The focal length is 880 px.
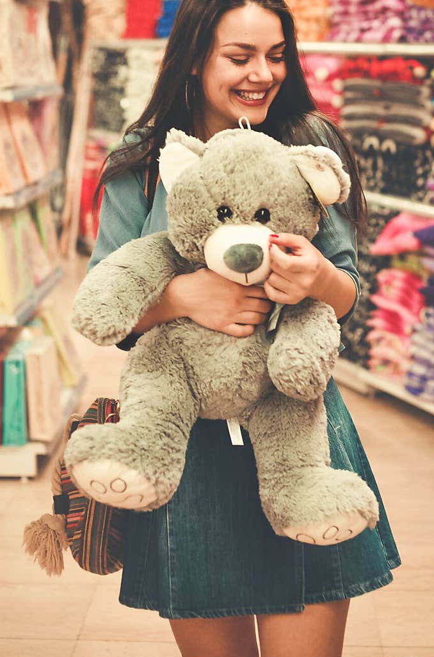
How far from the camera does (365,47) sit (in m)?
3.56

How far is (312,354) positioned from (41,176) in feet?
7.72

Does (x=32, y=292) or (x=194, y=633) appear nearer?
(x=194, y=633)

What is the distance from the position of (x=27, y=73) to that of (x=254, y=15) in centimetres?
198

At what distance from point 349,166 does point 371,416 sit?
2.41 metres

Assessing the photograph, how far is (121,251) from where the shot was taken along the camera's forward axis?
3.82 feet

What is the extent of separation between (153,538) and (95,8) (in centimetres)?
526

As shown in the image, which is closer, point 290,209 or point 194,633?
point 290,209

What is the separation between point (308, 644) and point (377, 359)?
262 cm

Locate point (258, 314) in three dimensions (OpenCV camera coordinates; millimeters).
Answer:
(54, -18, 1152)

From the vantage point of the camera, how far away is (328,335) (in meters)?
1.10

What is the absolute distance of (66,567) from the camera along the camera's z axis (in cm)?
257

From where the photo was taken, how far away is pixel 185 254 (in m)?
1.15

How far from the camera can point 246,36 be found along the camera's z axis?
128 centimetres

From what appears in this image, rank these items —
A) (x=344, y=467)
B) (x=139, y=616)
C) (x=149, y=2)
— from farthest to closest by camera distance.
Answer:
(x=149, y=2), (x=139, y=616), (x=344, y=467)

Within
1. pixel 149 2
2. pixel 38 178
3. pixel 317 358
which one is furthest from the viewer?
pixel 149 2

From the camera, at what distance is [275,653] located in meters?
1.29

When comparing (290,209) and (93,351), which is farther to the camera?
(93,351)

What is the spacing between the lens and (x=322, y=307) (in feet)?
3.72

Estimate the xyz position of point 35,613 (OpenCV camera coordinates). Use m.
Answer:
(-0.47, 0.74, 2.33)

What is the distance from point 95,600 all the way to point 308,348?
1.57 meters

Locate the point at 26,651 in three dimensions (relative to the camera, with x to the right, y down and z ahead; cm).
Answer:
(-46, 78, 217)

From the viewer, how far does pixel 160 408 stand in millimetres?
1110
